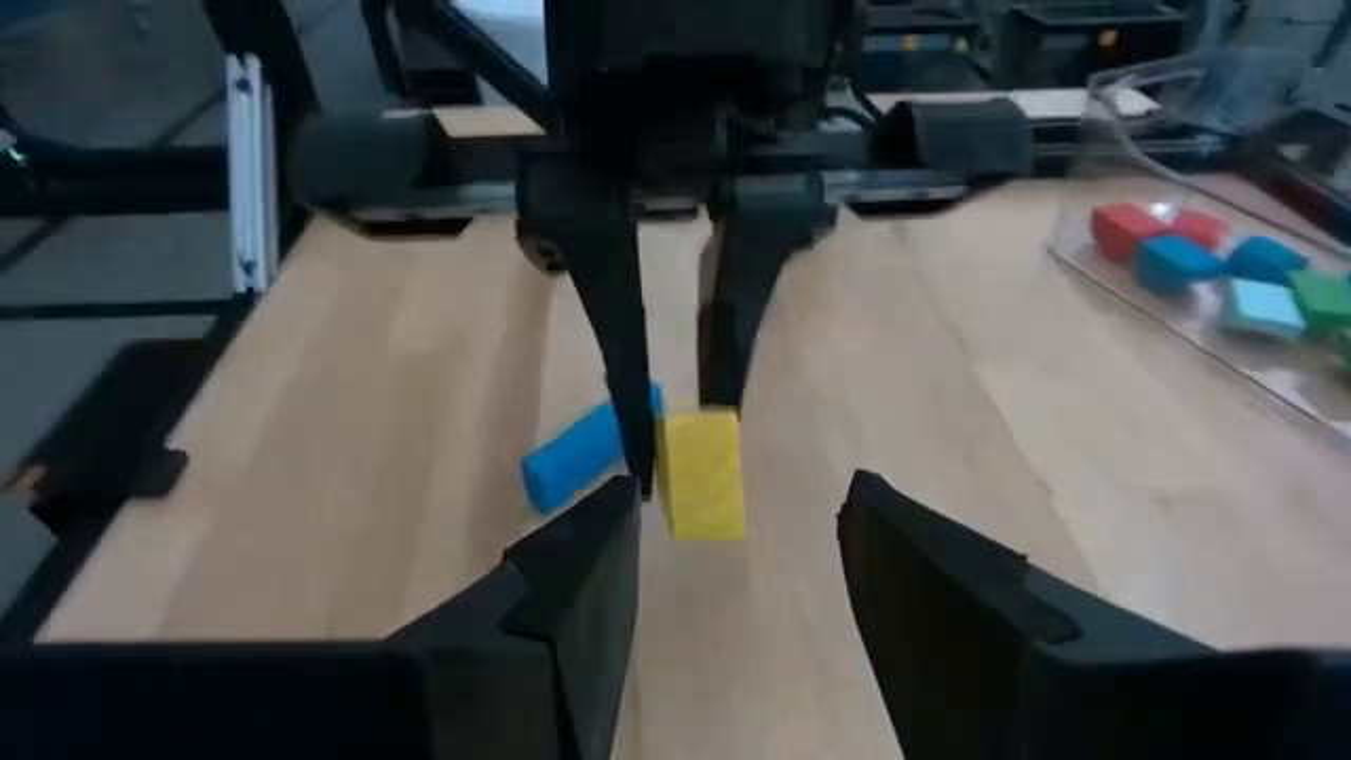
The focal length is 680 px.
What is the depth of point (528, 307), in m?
0.417
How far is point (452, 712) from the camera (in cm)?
4.0
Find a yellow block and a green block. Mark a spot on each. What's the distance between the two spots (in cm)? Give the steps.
Yellow block: pixel (701, 433), depth ≈ 15.5 cm
Green block: pixel (1320, 288), depth ≈ 38.3 cm
Offset across the image ≈ 36.5 cm
Depth offset = 38.3 − 15.5 = 22.8 cm
Straight-line distance = √(offset across the image² + depth offset²) = √(36.5² + 22.8²) = 43.0 cm
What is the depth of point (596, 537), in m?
0.080
